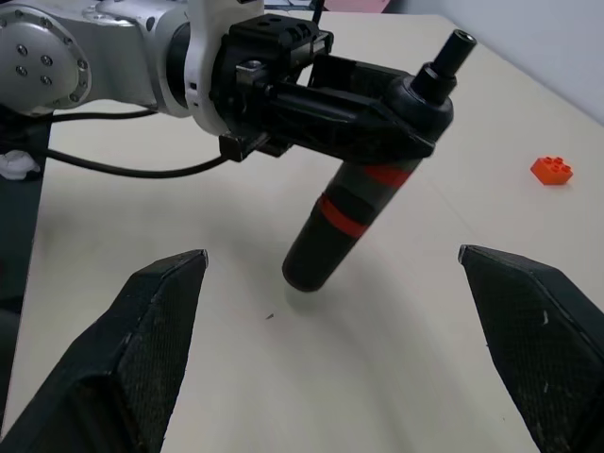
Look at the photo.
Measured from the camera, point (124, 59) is 7.6 inches away.
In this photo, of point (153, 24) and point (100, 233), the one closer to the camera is point (153, 24).
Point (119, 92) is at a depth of 8.2 inches.
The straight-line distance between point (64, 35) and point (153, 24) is 1.8 inches.
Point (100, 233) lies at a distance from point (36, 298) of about 2.6 inches.
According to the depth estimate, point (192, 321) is 3.6 inches from the camera.
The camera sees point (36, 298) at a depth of 10.1 inches.
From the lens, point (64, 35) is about 7.3 inches away.
